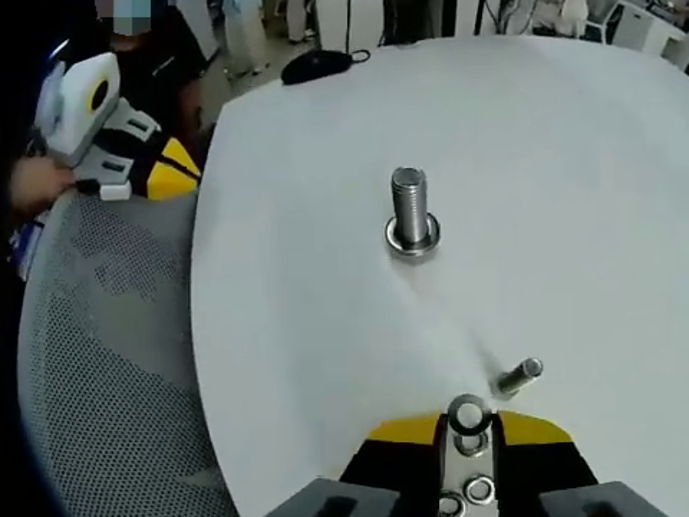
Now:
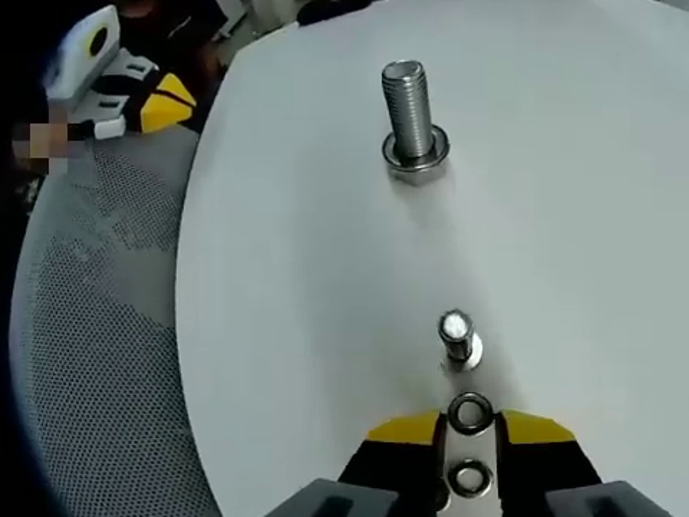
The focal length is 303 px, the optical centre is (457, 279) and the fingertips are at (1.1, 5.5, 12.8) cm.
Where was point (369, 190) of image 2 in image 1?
[373, 266]
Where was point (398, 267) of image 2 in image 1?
[405, 332]
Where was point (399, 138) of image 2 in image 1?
[401, 227]
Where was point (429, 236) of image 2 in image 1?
[428, 304]
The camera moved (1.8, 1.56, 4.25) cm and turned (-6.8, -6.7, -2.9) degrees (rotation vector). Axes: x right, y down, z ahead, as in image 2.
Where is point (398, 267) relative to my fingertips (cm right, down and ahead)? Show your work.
In image 1: (405, 332)
Lens distortion: small
Corrected for the turn = (405, 332) rotated by (6.8, 6.7, 2.9) degrees = (440, 293)
Shift in x = 440 - 398 = 42 px
Pixels from centre = 440 - 457 = -17 px
Depth = (focal length · move right - pixels from centre · move ahead) / shift = (303 · 1.8 - (-17) · 4.25) / 42 = (545.4 - (-72.25)) / 42 = 617.65 / 42 = 14.7 cm
Right of the camera = (x - centre x) · depth / focal length = (398 - 457) · 14.7 / 303 = -2.9 cm
Down from the camera = (y - centre y) · depth / focal length = (267 - 279) · 14.7 / 303 = -0.6 cm
Offset = (right, down, depth) - fingertips = (-2.9, -0.6, 14.7) - (1.1, 5.5, 12.8) = (-4.0, -6.1, 1.9) cm
Would the fingertips close on that exact spot? no
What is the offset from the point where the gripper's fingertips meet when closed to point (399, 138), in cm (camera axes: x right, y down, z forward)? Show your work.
In image 1: (401, 227)
Lens distortion: too large to triangulate
Depth by eye ≈ 14.1 cm
Right of the camera ≈ -2.9 cm
Down from the camera ≈ -7.2 cm
Offset = (right, down, depth) - fingertips = (-2.9, -7.2, 14.1) - (1.1, 5.5, 12.8) = (-4.0, -12.7, 1.3) cm
Would the fingertips close on that exact spot? no
